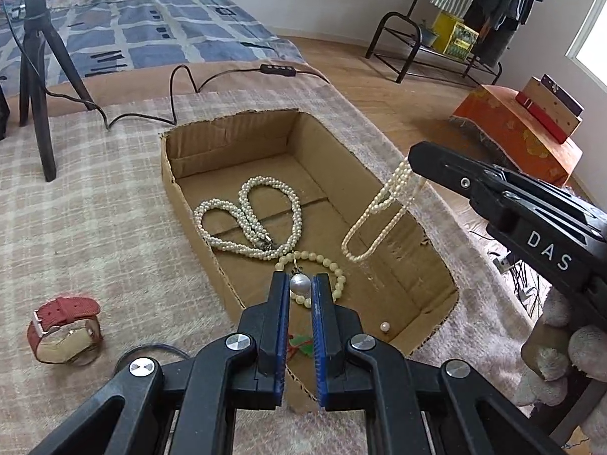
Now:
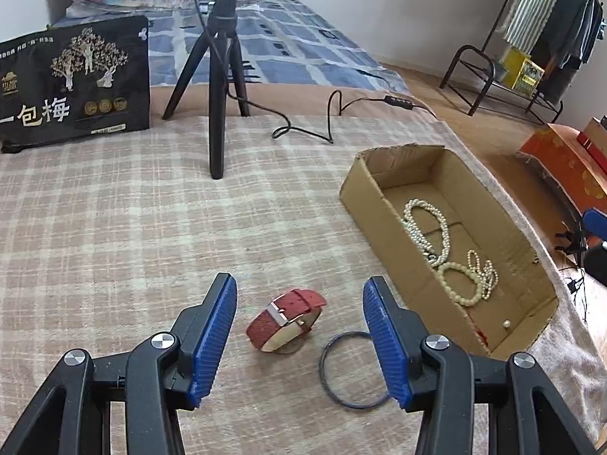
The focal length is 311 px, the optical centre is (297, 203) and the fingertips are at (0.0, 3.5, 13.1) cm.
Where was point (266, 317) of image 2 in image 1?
[32, 327]
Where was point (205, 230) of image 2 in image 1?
[24, 237]
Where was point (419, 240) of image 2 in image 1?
[252, 227]
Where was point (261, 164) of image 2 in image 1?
[91, 159]
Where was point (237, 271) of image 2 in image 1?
[43, 277]
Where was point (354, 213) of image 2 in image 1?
[172, 202]
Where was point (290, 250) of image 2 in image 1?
[96, 251]
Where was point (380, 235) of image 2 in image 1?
[186, 226]
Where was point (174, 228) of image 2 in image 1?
[2, 238]
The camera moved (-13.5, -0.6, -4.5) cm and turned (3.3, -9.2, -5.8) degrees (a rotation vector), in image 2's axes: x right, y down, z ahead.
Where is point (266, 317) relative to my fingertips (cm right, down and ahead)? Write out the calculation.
Same point in image 1: (32, 327)
Lens distortion: too large to triangulate
Estimated depth ≈ 20.0 cm
Right of the camera ≈ -2.1 cm
Down from the camera ≈ 7.7 cm
Offset = (right, down, depth) − fingertips = (-2.1, 7.7, 20.0) − (0.0, 3.5, 13.1) = (-2.1, 4.2, 6.9) cm
Between the fingers? no
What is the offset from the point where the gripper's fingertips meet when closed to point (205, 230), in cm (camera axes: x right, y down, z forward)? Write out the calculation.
Same point in image 1: (24, 237)
Lens distortion: too large to triangulate
Estimated depth ≈ 28.6 cm
Right of the camera ≈ -8.7 cm
Down from the camera ≈ 2.6 cm
Offset = (right, down, depth) − fingertips = (-8.7, 2.6, 28.6) − (0.0, 3.5, 13.1) = (-8.7, -0.9, 15.5) cm
Between the fingers? no
